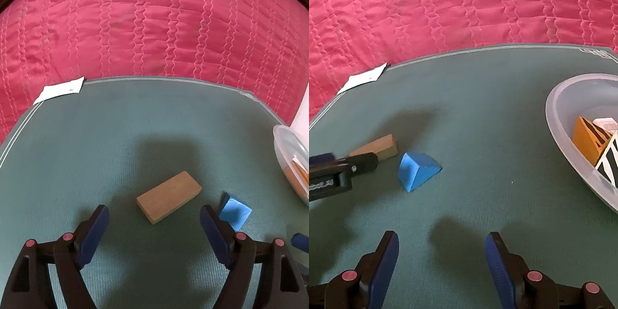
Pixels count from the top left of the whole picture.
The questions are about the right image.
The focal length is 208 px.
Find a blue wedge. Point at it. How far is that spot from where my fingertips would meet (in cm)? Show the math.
Where the fingertips would meet: pixel (441, 238), depth: about 12.9 cm
Blue wedge: pixel (418, 171), depth: about 18.3 cm
Ahead = object depth - fingertip depth = 18.3 - 12.9 = 5.4 cm
Right of the fingertips: about -2.1 cm
Down from the fingertips: about -4.6 cm
Straight-line distance = sqrt(ahead^2 + right^2 + down^2) = sqrt(5.4^2 + (-2.1)^2 + (-4.6)^2) = 7.4 cm
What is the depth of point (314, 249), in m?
0.174
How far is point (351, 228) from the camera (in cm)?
18.0
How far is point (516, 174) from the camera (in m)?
0.168
